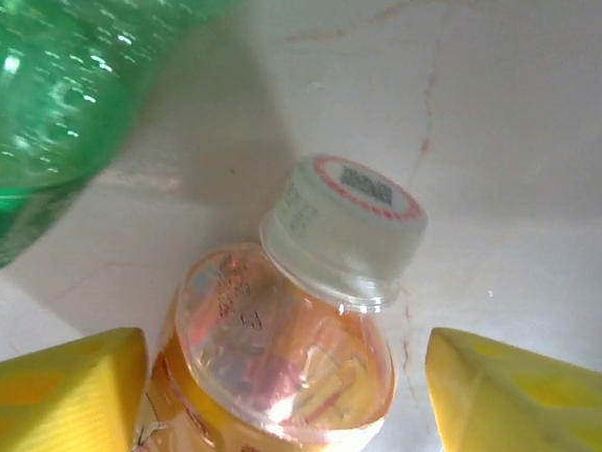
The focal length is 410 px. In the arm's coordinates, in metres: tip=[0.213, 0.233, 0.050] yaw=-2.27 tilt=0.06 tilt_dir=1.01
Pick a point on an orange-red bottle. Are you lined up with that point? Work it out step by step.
Orange-red bottle: pixel (284, 360)
Where the gripper would land: (287, 349)
Gap right in the image: about 0.000 m
Gap up in the image: about 0.005 m (as if seen from straight overhead; perspective puts the point's pixel below the landing spot)
Image right, in the arm's axes = (cos(yaw), sin(yaw)) = (cos(-2.27), sin(-2.27)) = (-0.644, -0.765)
Image up, in the arm's axes = (-sin(yaw), cos(yaw)) = (0.765, -0.644)
Move = gap right * image right + gap up * image up = 0.000 * (-0.644, -0.765) + 0.005 * (0.765, -0.644) = (0.004, -0.003) m
Goal = tip + move = (0.213, 0.233) + (0.004, -0.003) = (0.217, 0.230) m
Distance to move = sqrt(0.004^2 + (-0.003)^2) = 0.005 m
Lined up (within 0.02 m)? 0.005 < 0.02, so yes
